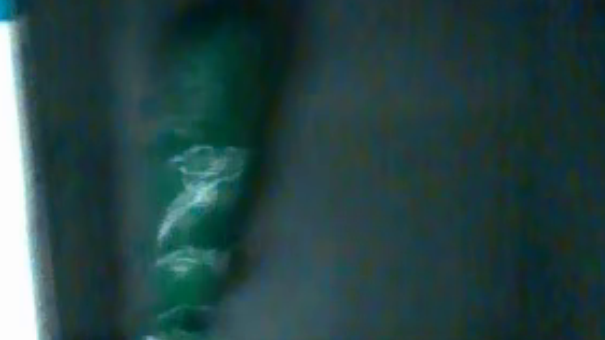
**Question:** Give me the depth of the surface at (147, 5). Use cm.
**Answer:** From the lens, the surface at (147, 5) is about 14.1 cm away.

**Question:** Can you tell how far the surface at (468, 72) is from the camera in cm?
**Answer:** From the look of it, the surface at (468, 72) is 16.0 cm from the camera.

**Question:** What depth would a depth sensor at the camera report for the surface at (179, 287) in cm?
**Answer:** The surface at (179, 287) has a depth from the camera of 15.2 cm.

